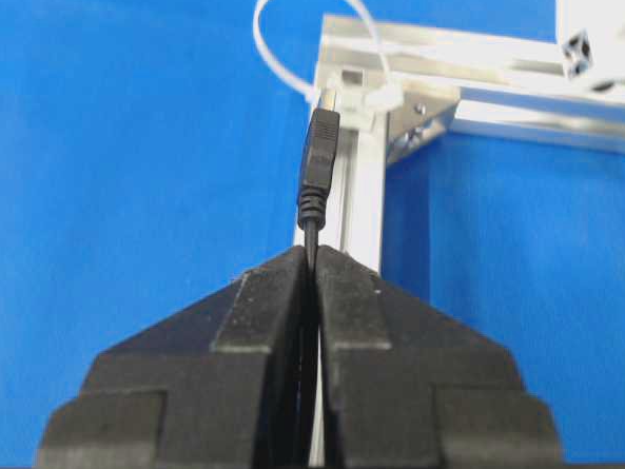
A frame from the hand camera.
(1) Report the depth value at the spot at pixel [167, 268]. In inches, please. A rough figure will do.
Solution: 10 inches.
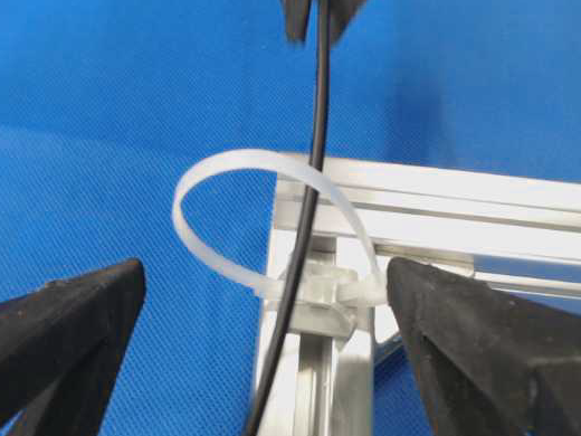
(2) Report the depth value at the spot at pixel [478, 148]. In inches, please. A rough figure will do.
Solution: 10 inches.
